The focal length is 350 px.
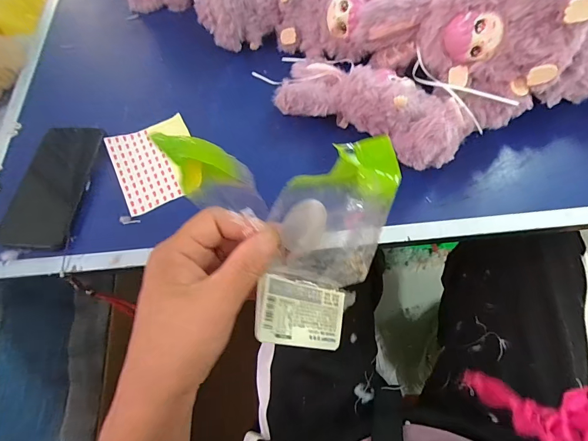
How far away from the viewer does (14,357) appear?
424 millimetres

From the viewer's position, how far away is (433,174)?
0.399 m

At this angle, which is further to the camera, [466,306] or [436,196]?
[466,306]

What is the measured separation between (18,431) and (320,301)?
1.390ft

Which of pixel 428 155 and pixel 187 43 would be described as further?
pixel 187 43

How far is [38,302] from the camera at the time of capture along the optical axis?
0.472 metres

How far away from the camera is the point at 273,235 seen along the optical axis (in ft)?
0.754

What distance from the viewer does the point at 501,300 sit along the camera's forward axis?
1.455 ft

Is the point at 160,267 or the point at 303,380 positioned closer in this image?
the point at 160,267

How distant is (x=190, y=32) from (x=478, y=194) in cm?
47.0

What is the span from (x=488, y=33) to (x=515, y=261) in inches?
10.50

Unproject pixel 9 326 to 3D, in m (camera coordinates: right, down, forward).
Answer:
(-0.345, 0.128, 0.427)

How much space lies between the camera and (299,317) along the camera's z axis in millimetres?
234

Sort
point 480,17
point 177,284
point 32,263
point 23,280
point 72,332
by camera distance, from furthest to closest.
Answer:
point 72,332 → point 23,280 → point 32,263 → point 480,17 → point 177,284

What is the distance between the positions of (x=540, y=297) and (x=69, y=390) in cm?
62.6

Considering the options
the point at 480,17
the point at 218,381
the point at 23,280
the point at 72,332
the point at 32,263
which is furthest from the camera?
the point at 218,381

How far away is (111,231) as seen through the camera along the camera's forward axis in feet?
1.300

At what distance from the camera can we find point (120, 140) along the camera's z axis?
0.448 meters

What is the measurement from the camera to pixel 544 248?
431 millimetres

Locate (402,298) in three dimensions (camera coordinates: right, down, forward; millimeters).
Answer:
(269, 195, 875)

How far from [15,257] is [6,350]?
12.0 centimetres

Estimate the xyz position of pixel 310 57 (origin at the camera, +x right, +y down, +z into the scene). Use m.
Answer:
(0.022, -0.224, 0.484)

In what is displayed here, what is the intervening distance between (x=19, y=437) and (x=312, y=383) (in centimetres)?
34.8
